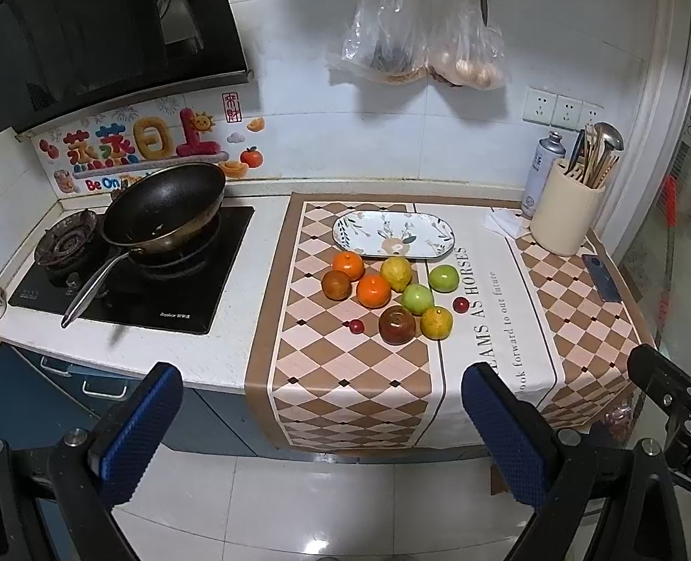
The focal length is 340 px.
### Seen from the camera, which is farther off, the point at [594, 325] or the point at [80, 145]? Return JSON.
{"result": "point at [80, 145]"}

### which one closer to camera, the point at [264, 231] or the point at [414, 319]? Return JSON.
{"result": "point at [414, 319]"}

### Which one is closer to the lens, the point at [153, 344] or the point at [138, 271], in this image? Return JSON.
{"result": "point at [153, 344]"}

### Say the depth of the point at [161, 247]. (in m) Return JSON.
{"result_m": 0.585}

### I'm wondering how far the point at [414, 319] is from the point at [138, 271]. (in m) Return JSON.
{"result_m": 0.623}

